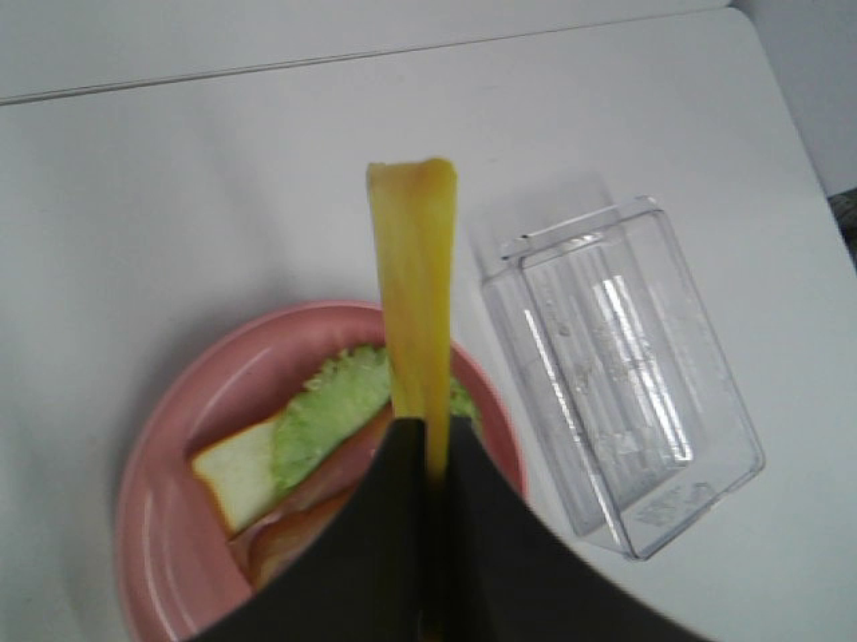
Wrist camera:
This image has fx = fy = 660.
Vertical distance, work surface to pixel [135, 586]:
22 millimeters.
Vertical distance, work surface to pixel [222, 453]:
27 millimeters.
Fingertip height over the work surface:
238 millimeters.
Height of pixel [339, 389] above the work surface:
29 millimeters.
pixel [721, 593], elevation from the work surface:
0 millimeters.
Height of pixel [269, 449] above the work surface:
27 millimeters.
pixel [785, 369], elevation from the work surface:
0 millimeters.
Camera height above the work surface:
349 millimeters.
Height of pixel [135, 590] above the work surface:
22 millimeters.
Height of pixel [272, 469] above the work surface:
28 millimeters.
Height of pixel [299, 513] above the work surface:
36 millimeters.
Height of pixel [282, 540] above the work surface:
37 millimeters.
